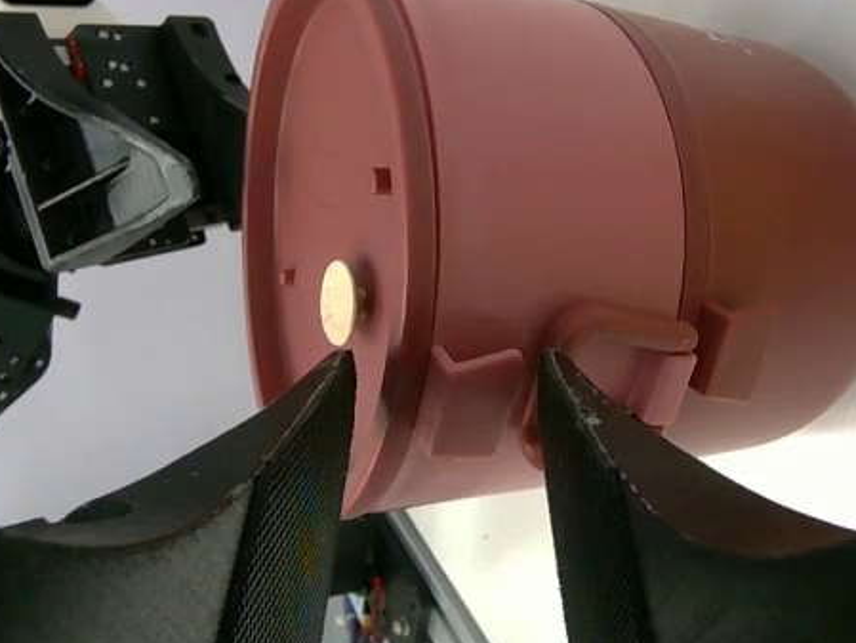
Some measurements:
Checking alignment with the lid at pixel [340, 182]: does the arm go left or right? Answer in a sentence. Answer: To reach the lid at pixel [340, 182], the hand has to go left.
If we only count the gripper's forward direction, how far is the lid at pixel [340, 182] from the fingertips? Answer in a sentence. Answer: The along-axis distance from the fingertips to the lid at pixel [340, 182] works out to 5.7 cm.
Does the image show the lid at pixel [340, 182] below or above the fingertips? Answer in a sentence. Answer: In the image, the lid at pixel [340, 182] is above the fingertips.
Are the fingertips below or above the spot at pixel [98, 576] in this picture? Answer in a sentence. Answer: In the picture, the fingertips are above the spot at pixel [98, 576].
